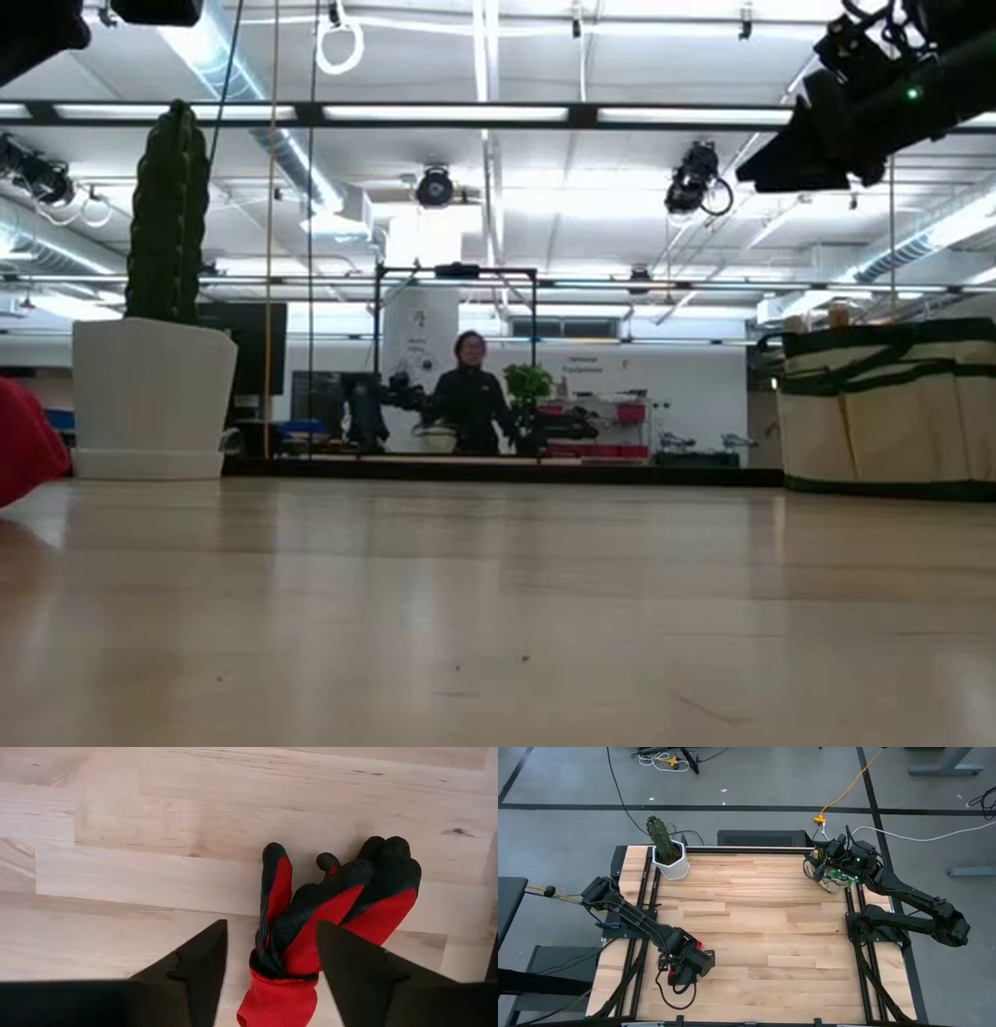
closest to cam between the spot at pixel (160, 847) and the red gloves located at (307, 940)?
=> the red gloves located at (307, 940)
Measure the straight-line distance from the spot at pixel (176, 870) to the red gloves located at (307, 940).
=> around 12.5 centimeters
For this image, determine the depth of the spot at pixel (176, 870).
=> around 21.7 centimeters
